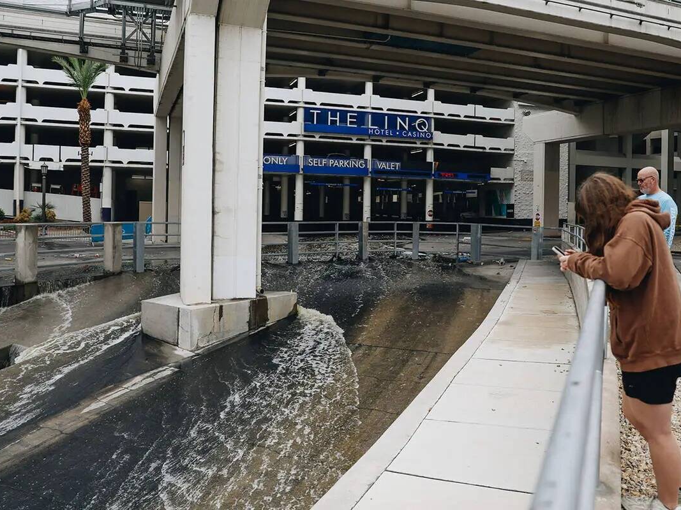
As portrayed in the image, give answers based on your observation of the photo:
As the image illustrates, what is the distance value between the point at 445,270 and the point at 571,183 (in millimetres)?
30792

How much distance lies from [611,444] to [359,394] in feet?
9.51

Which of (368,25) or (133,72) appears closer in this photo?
(368,25)

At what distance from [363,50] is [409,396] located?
1384 centimetres

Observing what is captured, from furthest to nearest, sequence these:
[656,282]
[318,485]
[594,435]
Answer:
[318,485] → [656,282] → [594,435]

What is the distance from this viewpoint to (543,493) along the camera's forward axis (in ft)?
3.93

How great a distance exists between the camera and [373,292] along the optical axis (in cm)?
1247

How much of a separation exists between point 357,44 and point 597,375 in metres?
15.6

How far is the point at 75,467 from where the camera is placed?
15.9 ft

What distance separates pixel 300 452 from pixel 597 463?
3.26 m

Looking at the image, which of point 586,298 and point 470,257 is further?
point 470,257

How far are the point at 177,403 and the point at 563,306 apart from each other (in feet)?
21.8

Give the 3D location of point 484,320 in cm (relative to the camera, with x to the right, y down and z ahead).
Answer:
(214, 98, 897)

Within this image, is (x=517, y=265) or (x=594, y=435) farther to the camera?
(x=517, y=265)

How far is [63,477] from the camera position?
470cm

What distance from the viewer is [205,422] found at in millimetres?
5678

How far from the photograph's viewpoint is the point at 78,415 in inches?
233

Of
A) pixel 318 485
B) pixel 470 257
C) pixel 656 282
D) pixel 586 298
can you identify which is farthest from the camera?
pixel 470 257

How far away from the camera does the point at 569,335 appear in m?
7.89

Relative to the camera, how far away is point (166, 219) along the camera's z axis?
2390cm

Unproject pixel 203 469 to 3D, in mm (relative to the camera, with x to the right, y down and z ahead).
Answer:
(-1094, 1712, 4737)

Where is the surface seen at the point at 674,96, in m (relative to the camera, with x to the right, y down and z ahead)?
(12.39, -5.89, 22.55)

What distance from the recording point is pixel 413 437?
457 centimetres
